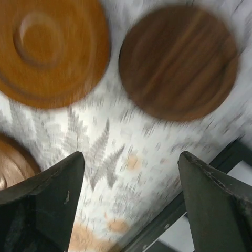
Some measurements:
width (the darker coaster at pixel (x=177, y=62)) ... 8.6 centimetres.
